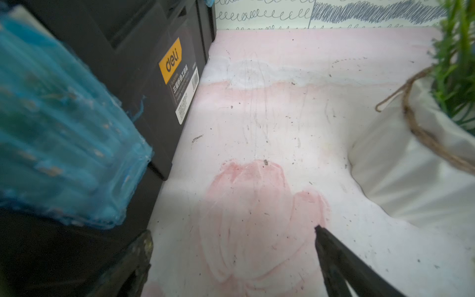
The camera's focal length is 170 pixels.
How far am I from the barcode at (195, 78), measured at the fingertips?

Around 19 centimetres, I'd say.

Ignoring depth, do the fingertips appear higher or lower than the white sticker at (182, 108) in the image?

The fingertips are lower in the image.

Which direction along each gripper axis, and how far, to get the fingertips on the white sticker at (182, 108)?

It's 6 centimetres left, 4 centimetres up and 12 centimetres forward.

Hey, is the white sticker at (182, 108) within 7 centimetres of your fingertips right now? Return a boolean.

false

